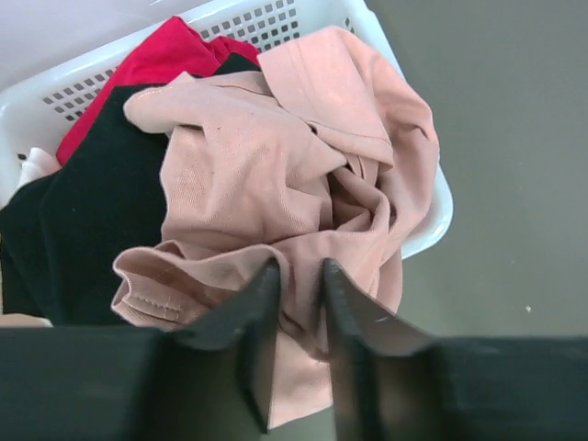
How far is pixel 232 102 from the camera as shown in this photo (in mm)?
153

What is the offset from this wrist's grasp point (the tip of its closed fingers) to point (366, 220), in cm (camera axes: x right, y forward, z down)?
(2.9, 1.3, -2.0)

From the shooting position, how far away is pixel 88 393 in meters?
0.031

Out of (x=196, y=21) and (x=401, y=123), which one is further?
(x=196, y=21)

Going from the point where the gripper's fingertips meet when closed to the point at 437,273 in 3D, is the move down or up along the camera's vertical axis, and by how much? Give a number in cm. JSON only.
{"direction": "down", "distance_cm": 3.7}

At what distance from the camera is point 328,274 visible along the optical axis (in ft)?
0.409

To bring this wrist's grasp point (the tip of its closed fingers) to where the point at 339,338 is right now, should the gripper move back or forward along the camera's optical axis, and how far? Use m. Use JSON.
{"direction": "back", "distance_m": 0.060}

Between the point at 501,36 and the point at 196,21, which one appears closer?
the point at 196,21

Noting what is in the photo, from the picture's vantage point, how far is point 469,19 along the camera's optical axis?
0.407 metres

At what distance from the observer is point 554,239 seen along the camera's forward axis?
15.12 inches

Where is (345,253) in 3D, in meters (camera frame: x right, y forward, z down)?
(0.019, 0.142, 0.013)

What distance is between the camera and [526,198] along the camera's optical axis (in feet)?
1.276

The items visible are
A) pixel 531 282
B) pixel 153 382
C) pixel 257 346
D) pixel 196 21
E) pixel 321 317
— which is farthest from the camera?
pixel 531 282

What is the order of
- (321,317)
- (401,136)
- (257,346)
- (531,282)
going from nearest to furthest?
(257,346)
(321,317)
(401,136)
(531,282)

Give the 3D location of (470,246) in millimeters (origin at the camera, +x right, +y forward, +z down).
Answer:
(187, 388, 28)

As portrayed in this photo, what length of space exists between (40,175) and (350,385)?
0.347m

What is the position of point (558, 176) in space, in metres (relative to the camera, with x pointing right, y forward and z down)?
(0.285, 0.389, -0.049)

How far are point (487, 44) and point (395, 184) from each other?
0.324 m

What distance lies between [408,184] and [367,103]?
0.050 m

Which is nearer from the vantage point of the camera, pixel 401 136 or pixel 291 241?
pixel 291 241

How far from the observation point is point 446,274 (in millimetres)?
386

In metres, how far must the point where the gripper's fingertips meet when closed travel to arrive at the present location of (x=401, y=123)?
0.126

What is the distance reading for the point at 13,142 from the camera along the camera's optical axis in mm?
317

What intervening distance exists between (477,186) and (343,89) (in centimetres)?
26.8

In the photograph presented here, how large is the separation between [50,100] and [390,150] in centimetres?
31.8

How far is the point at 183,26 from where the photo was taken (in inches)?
11.75

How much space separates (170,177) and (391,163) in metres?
0.108
